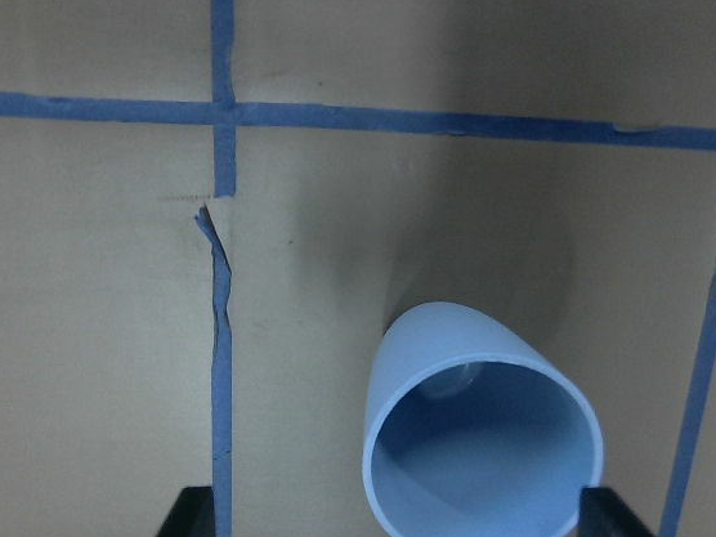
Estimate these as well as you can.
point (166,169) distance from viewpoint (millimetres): 274
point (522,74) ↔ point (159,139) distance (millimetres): 165
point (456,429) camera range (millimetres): 280
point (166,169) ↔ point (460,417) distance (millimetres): 181
